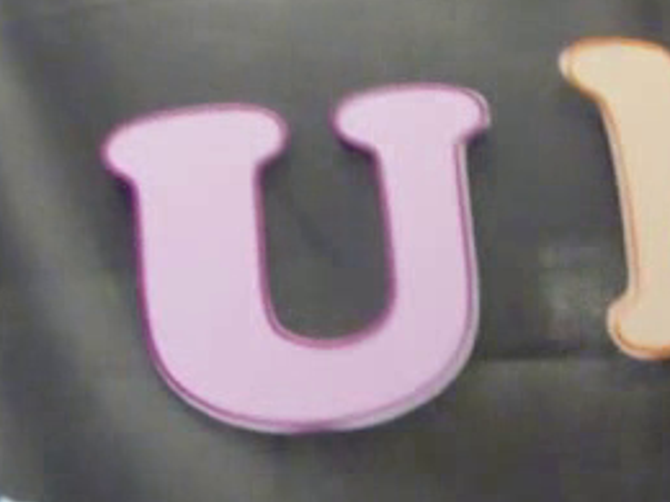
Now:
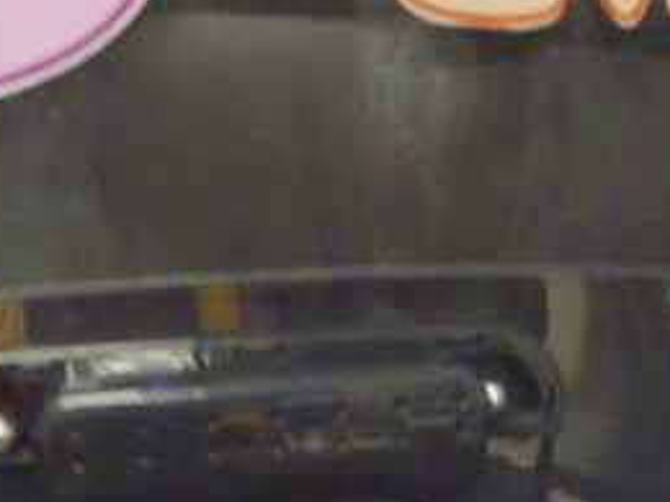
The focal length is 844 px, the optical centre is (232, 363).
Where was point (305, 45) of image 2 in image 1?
[557, 376]
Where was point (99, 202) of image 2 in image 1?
[443, 483]
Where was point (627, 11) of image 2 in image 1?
out of view
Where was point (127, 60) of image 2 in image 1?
[457, 391]
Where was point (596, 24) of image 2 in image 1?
out of view
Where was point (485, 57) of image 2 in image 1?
out of view
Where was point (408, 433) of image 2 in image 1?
out of view
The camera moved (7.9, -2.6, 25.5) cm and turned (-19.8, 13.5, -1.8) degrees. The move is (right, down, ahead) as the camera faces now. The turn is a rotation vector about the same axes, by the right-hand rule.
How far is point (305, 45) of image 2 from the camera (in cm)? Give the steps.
In image 1: (557, 376)
Lens distortion: too large to triangulate
Depth ≈ 40.7 cm
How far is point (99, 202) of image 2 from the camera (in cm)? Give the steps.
In image 1: (443, 483)
Lens distortion: too large to triangulate
Depth ≈ 42.3 cm
